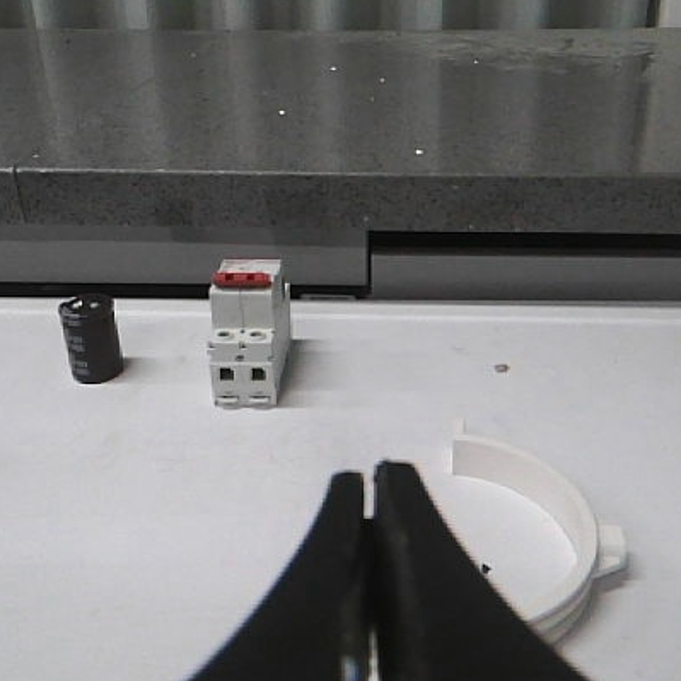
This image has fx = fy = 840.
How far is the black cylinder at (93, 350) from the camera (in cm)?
49.2
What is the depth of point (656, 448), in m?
0.437
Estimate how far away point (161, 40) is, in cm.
99.0
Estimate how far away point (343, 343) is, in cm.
53.8
